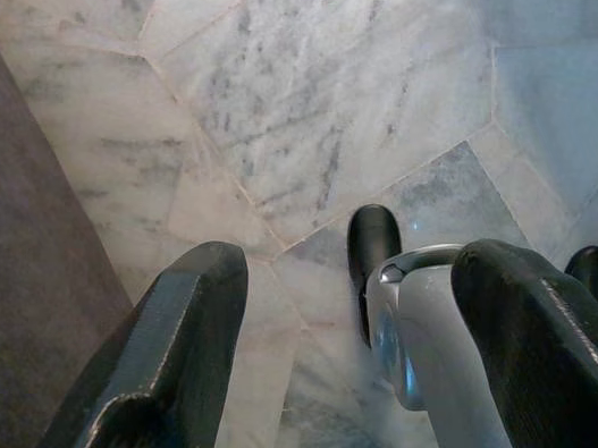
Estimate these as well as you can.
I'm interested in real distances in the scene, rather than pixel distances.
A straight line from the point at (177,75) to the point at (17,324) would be 16 inches long.
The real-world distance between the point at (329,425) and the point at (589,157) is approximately 20 inches.
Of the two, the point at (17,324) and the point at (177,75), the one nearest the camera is the point at (17,324).
